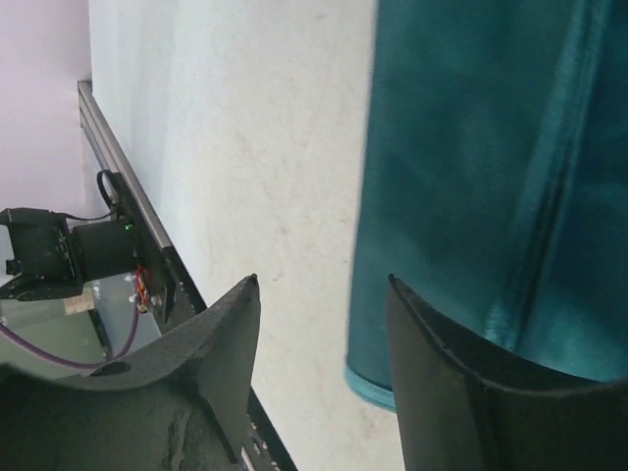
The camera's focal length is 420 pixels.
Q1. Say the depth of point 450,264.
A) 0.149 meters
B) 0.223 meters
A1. A

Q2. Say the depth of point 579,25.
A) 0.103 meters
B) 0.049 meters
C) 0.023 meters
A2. A

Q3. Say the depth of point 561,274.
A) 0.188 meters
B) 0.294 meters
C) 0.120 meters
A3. C

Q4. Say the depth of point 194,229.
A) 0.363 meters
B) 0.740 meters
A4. A

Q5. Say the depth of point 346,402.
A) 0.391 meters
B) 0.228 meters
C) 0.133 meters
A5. B

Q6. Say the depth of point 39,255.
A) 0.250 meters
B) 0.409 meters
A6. B

